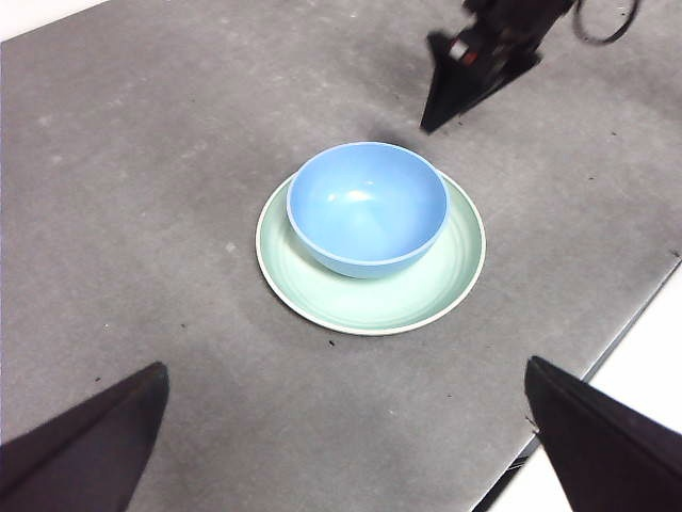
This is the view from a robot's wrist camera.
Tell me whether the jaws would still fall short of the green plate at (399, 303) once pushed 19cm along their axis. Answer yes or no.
Yes
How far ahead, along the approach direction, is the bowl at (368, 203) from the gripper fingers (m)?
About 0.353m
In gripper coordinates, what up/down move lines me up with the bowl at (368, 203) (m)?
0.045m down
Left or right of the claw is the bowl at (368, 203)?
Right
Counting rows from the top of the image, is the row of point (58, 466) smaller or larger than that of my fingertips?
Larger
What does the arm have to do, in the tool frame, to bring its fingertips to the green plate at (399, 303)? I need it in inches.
1.6in to the right, then 4.3in down, then 10.4in forward
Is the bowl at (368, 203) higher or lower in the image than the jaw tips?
Higher
